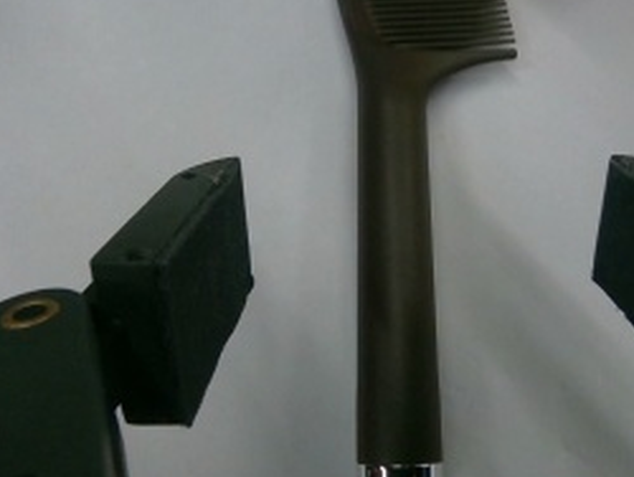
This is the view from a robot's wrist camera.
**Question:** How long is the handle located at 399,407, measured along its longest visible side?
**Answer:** Around 94 mm

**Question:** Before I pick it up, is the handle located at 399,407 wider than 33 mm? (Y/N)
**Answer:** N

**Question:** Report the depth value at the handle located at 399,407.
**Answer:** Around 116 mm

